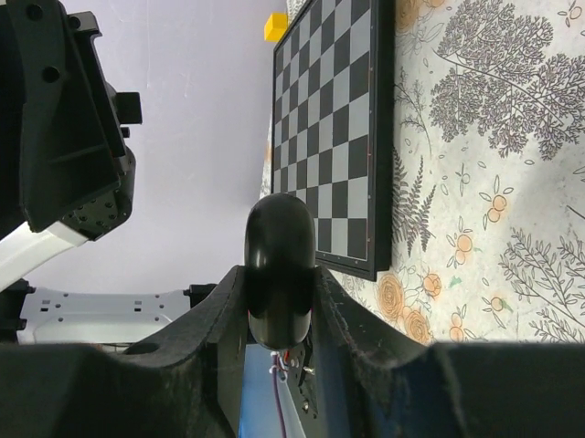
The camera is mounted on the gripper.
Roughly how far is the spot at <211, 119> from the spot at <202, 359> in the actual scene?
707 mm

Roughly how far is the spot at <386, 39> from the spot at <211, 317> in the actual scene?
311 mm

Roughly how far is the spot at <313, 130> from the spot at <285, 211> in the actual scene?
340 mm

From where this photo was taken, how far away is the spot at <313, 130>?
453 mm

Could you estimate how far the spot at <211, 119> is from the camera?
724 mm

Can you tell how far the spot at <202, 359> is from the camera?
61 mm

Estimate the camera's range to the spot at <285, 211>.
129 mm

For my depth test, please say which of the spot at <532, 152> and the spot at <211, 317> is the farther object.
the spot at <532, 152>

